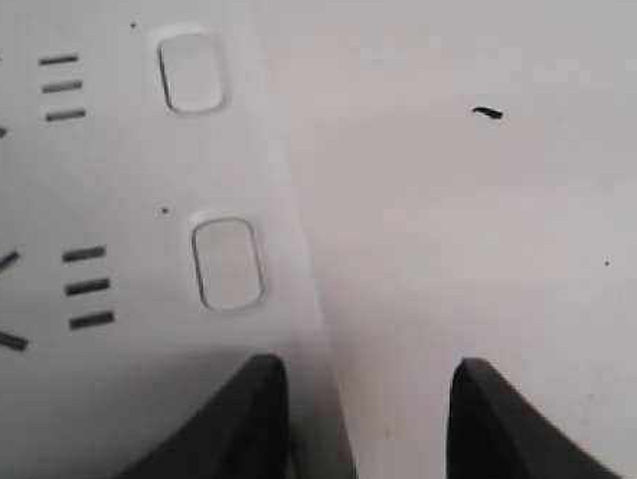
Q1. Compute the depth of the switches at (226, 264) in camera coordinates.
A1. 13.6 cm

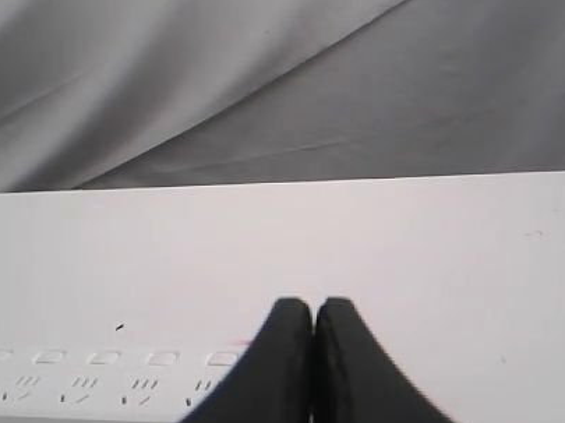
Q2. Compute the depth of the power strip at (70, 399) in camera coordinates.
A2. 42.5 cm

